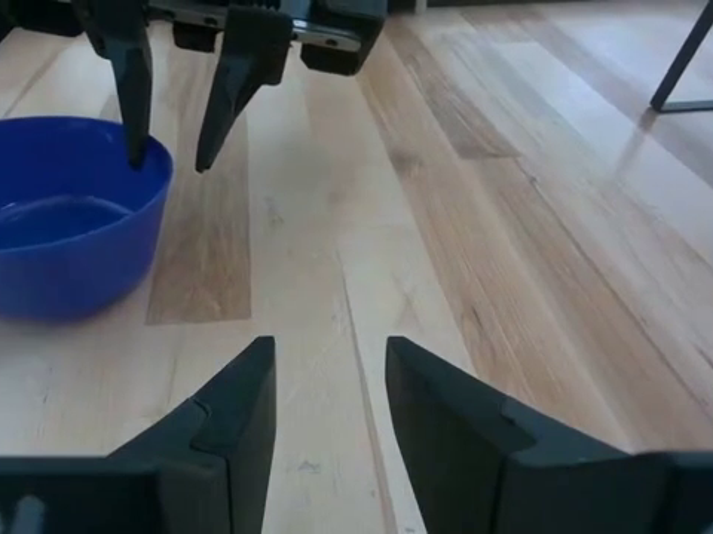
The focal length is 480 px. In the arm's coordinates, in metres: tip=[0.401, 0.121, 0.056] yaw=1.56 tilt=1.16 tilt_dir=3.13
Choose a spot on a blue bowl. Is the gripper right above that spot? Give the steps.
Blue bowl: pixel (11, 205)
Where the gripper would land: (318, 472)
Offset right in the image ≈ -0.152 m
Offset up in the image ≈ 0.133 m
Image right, in the arm's axes = (cos(yaw), sin(yaw)) = (cos(1.56), sin(1.56)) = (0.011, 1.000)
Image up, in the arm's axes = (-sin(yaw), cos(yaw)) = (-1.000, 0.011)
Move = offset right × image right + offset up × image up = -0.152 × (0.011, 1.000) + 0.133 × (-1.000, 0.011) = (-0.135, -0.151) m
Goal = tip + move = (0.401, 0.121) + (-0.135, -0.151) = (0.266, -0.030) m
Distance to move = √((-0.135)² + (-0.151)²) = 0.203 m
Lined up (within 0.02 m)? 0.203 ≥ 0.02, so no
